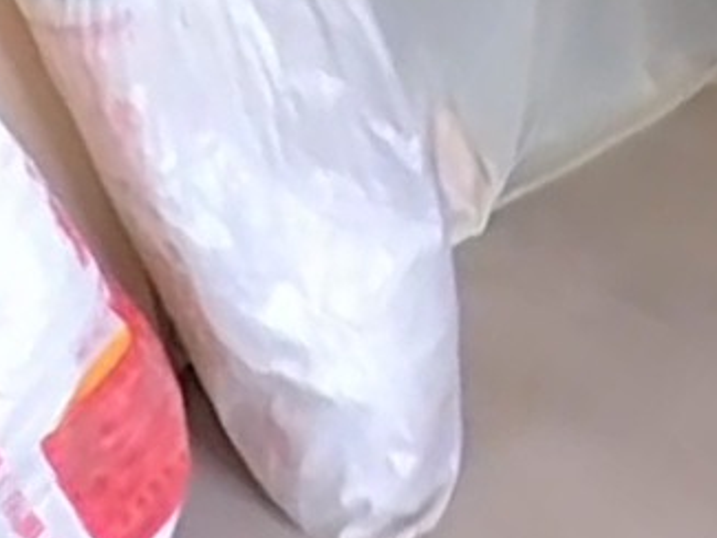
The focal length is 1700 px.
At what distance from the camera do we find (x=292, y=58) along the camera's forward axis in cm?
130.8

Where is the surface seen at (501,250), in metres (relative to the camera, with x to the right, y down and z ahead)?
(0.147, -0.020, 1.753)

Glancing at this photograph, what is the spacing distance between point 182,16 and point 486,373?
1.801 feet

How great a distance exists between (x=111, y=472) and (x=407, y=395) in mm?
255

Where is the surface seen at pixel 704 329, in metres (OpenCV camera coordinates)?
(0.364, 0.063, 1.797)

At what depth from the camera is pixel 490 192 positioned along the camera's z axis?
1.877 m

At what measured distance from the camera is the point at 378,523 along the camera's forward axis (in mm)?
1450

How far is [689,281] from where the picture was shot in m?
1.855

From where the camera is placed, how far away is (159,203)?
132.9 cm

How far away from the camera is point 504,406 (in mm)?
1635

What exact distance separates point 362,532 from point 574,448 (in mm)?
265

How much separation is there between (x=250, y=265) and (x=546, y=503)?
1.318ft

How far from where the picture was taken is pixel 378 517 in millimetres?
1449

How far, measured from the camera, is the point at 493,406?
1.632 meters

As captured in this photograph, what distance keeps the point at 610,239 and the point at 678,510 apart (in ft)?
1.260

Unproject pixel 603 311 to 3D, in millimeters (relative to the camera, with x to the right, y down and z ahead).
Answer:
(251, 44, 1754)

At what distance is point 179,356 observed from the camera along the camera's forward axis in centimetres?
152.1

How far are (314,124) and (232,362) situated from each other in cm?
22.1
